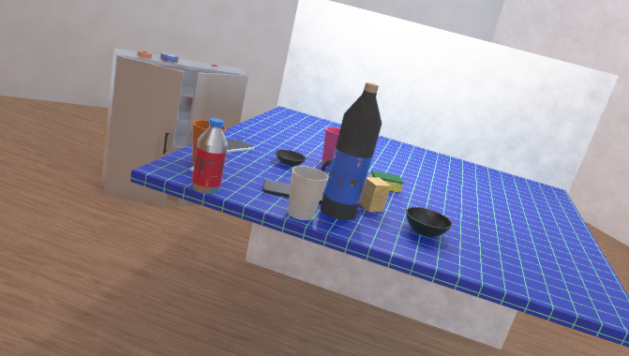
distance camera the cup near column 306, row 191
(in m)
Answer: 1.16 m
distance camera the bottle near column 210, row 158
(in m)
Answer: 1.18 m
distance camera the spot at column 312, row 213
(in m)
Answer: 1.19 m
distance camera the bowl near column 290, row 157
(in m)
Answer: 1.57 m
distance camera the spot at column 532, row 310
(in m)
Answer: 1.07 m
